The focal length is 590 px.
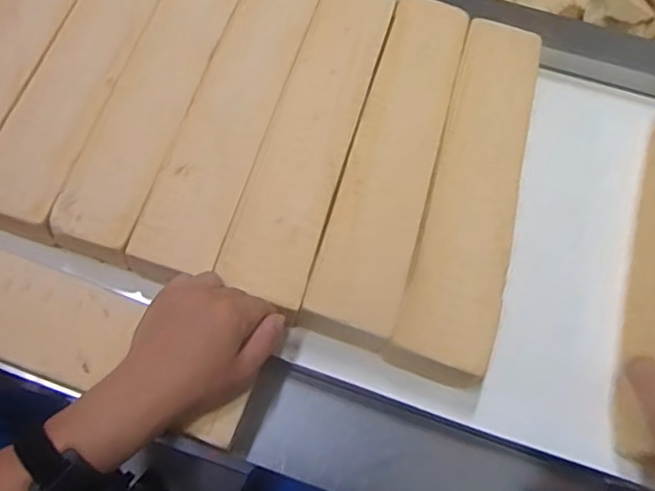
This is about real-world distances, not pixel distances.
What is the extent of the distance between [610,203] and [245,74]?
37.8 cm

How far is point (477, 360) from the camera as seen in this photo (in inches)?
18.69

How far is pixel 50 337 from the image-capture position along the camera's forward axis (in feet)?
1.368

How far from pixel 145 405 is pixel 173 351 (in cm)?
3.9

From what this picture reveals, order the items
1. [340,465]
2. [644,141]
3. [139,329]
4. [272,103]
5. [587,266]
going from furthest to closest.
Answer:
1. [644,141]
2. [587,266]
3. [272,103]
4. [340,465]
5. [139,329]

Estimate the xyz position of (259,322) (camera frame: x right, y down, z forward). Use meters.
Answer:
(-0.051, 0.056, 0.428)

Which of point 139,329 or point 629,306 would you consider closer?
point 139,329

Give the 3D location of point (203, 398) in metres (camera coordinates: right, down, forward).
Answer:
(-0.084, 0.101, 0.386)

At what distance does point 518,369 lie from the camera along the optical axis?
1.895 ft

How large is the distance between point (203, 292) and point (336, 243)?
0.450ft

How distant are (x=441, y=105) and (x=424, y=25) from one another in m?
0.096

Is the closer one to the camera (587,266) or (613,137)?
(587,266)

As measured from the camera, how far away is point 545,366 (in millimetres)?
571

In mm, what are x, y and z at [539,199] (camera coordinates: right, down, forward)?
(210, -47, 632)

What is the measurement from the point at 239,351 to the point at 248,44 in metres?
0.308

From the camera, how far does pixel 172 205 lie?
476 millimetres

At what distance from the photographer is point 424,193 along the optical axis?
0.528m

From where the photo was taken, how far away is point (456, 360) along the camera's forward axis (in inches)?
18.24

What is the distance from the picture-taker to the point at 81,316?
42.1 centimetres

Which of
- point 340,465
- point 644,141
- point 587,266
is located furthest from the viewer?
point 644,141

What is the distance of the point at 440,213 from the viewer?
522 millimetres

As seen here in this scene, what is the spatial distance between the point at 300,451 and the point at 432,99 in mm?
337

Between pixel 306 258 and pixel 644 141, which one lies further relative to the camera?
pixel 644 141
